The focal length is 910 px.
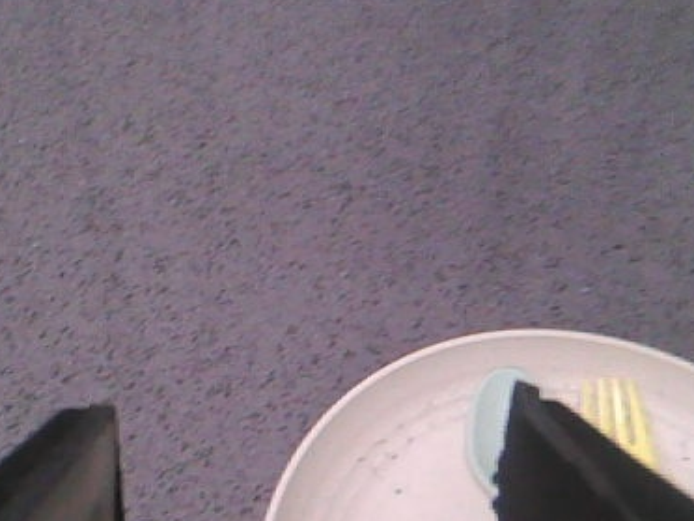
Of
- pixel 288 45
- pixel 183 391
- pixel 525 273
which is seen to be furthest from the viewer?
pixel 288 45

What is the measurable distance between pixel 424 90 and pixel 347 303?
14.6cm

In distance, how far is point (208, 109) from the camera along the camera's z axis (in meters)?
0.472

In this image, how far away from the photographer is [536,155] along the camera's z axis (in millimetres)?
445

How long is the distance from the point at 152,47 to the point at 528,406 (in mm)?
437

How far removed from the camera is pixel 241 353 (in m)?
0.372

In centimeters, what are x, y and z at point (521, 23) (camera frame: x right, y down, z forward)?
(9.7, -13.2, 51.5)

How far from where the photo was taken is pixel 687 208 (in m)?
0.420

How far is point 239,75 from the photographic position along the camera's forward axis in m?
0.491

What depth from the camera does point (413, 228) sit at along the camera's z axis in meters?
0.415

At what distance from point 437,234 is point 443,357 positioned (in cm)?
8.6

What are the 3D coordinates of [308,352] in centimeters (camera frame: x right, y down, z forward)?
(-1.6, 3.7, 37.2)

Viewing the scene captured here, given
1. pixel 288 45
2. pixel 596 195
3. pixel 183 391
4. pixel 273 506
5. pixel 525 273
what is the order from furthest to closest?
1. pixel 288 45
2. pixel 596 195
3. pixel 525 273
4. pixel 183 391
5. pixel 273 506

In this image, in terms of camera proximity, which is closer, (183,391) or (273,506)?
(273,506)

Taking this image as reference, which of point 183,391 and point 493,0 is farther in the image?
point 493,0

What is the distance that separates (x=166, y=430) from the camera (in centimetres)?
34.9

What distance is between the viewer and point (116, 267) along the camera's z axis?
0.402 meters

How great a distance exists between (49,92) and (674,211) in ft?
1.051

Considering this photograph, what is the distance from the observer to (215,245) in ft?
1.347

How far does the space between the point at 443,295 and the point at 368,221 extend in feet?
0.174

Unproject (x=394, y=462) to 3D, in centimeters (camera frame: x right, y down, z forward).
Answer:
(1.7, 7.3, 33.4)

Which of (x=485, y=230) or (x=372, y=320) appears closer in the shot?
(x=372, y=320)

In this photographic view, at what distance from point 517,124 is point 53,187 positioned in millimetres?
231
